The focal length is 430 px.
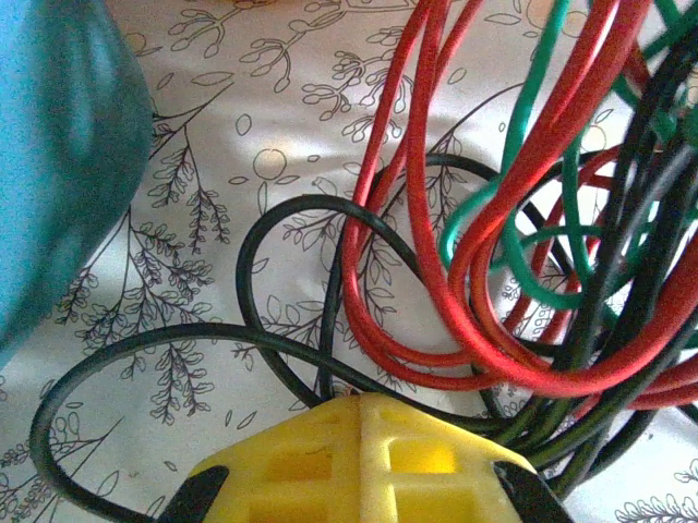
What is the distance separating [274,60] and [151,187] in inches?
1.95

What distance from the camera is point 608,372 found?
0.208ft

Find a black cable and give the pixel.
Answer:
(327, 337)

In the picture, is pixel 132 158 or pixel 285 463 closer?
pixel 285 463

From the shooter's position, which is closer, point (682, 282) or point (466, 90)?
point (682, 282)

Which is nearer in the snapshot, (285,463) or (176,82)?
(285,463)

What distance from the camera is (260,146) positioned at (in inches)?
4.51

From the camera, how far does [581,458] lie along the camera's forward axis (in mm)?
82

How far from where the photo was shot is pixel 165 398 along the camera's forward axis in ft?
0.332

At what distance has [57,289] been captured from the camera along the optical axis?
0.096 meters

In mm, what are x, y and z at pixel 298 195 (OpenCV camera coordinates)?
(-14, -18, 112)

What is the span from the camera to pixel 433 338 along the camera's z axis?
0.105 m

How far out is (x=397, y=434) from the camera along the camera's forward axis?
0.239ft

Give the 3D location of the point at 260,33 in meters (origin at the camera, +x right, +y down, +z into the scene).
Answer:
(-0.027, -0.066, 0.122)

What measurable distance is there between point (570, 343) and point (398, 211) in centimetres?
5.5

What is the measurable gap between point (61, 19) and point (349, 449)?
78 millimetres

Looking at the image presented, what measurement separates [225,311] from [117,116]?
1.94 inches

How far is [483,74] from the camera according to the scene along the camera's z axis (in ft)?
0.395
